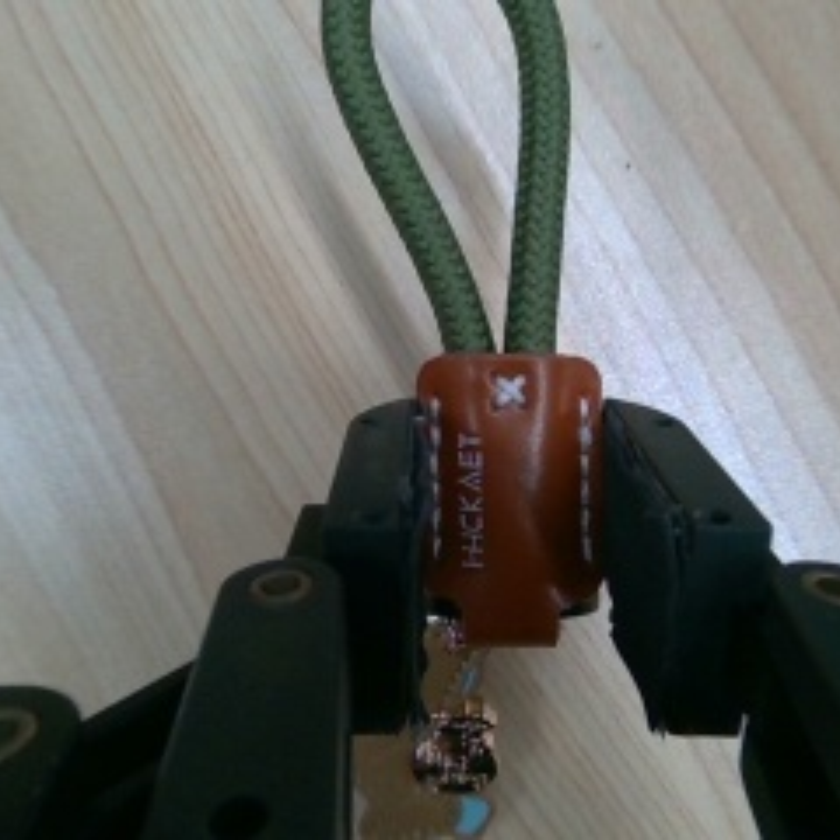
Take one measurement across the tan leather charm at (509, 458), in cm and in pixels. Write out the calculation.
Actual size: about 3.6 cm
Endpoints: (509, 355), (509, 645)
Size in the image = 645 - 355 = 290 px
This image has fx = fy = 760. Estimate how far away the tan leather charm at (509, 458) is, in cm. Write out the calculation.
Depth = focal length * actual size / size in the image = 760 * 3.6 / 290 = 9.4 cm
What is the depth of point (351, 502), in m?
0.079
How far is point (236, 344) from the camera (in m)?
0.146
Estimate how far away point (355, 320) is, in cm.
14.6
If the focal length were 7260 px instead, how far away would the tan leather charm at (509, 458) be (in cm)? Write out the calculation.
Depth = focal length * actual size / size in the image = 7260 * 3.6 / 290 = 90.1 cm
